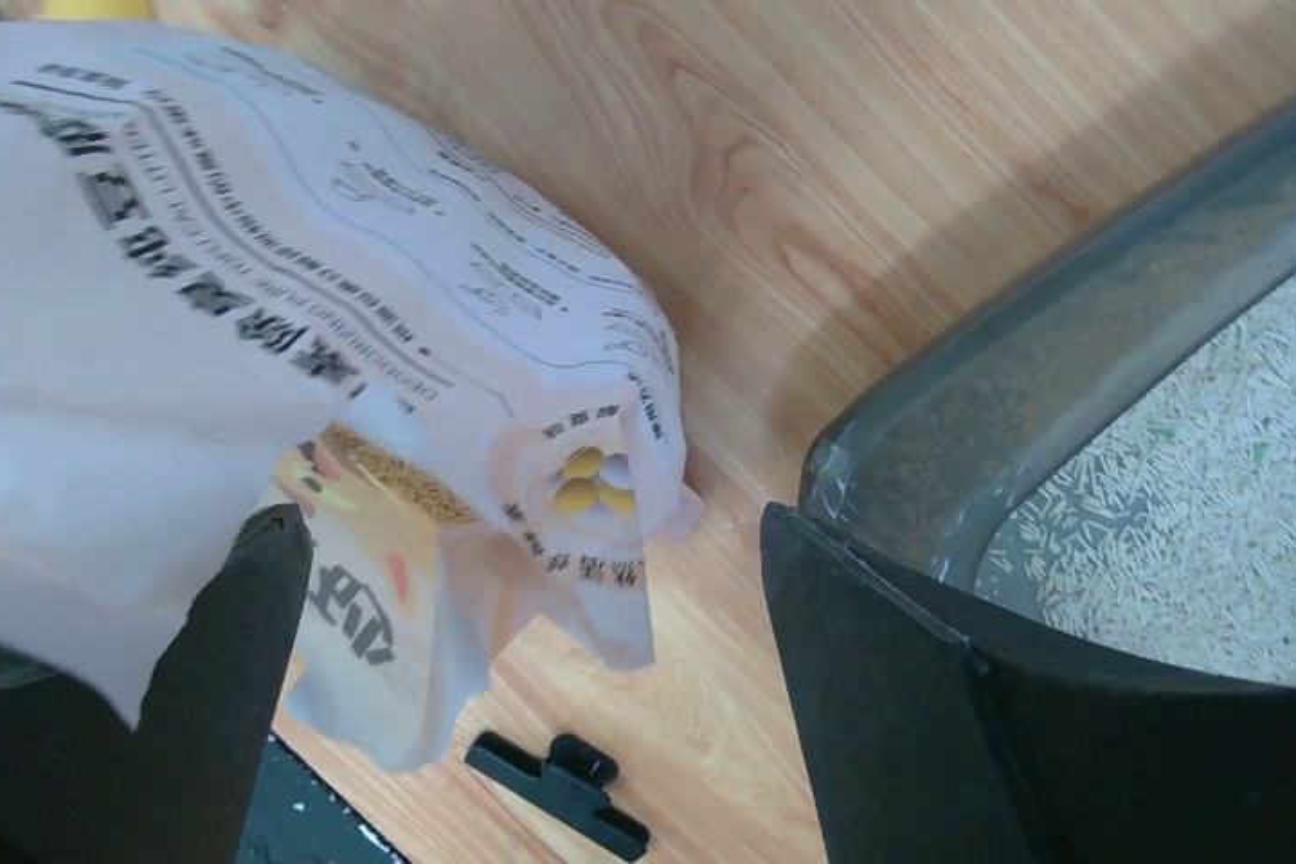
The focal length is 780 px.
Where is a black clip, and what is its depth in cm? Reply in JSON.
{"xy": [560, 782], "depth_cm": 38.0}
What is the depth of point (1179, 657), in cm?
32.0
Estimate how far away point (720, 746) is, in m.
0.37
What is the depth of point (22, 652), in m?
0.07
